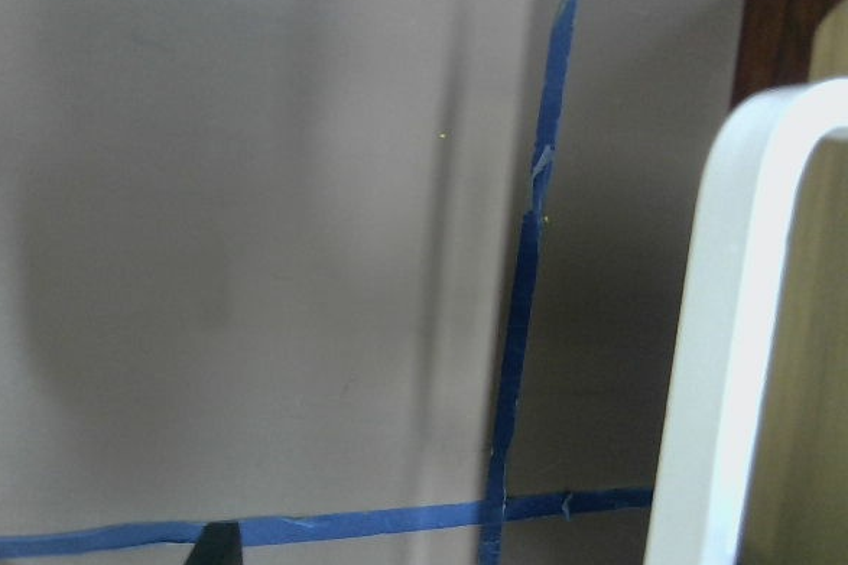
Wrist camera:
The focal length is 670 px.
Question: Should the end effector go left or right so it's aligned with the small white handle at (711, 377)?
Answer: Right, as far as I can tell.

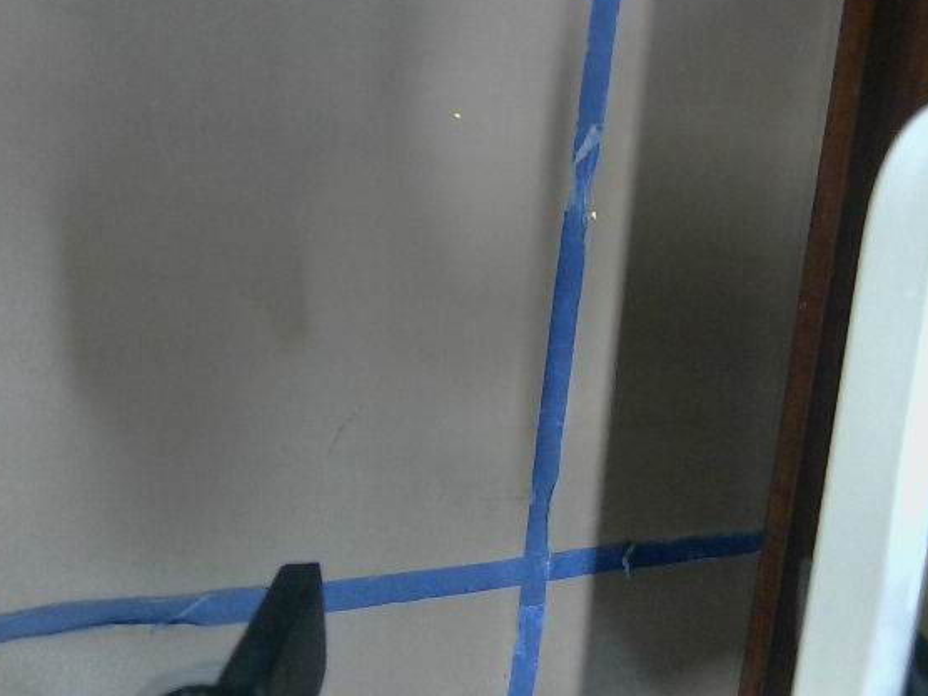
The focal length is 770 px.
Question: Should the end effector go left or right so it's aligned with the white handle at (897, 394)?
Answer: Right, as far as I can tell.

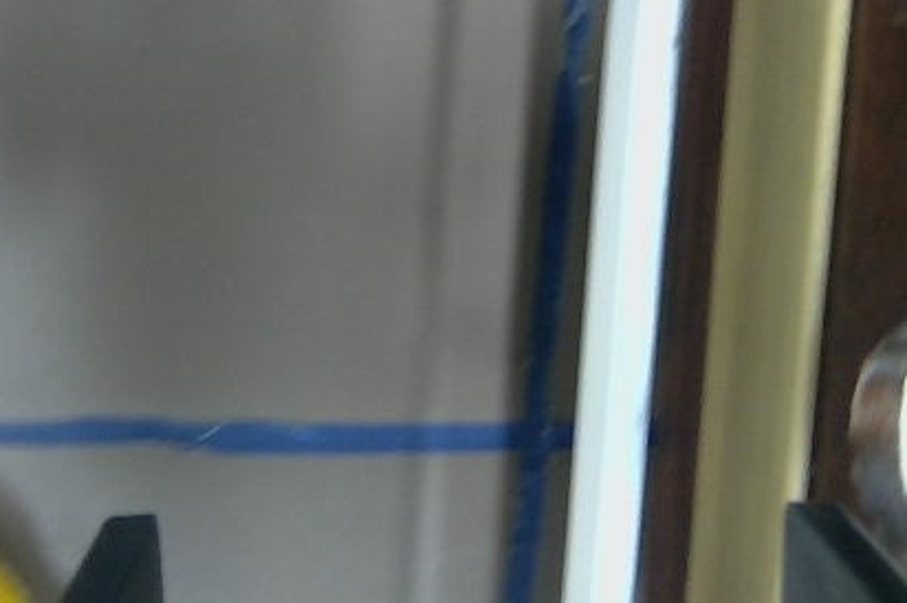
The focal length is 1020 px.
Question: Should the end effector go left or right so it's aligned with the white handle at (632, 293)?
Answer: Right, as far as I can tell.

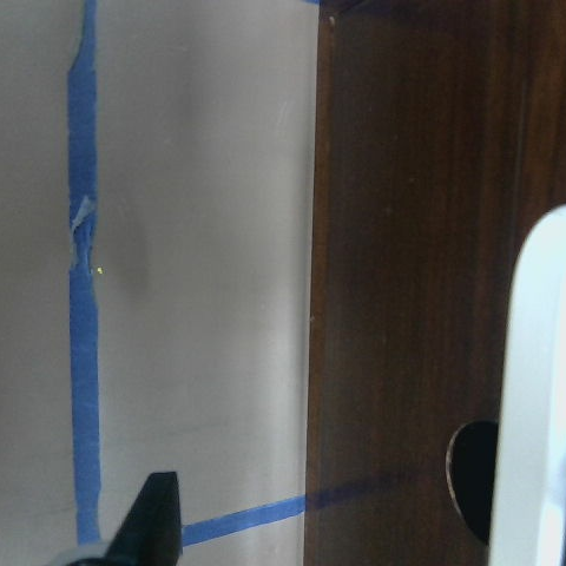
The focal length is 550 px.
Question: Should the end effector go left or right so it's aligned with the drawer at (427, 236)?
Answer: Right, as far as I can tell.

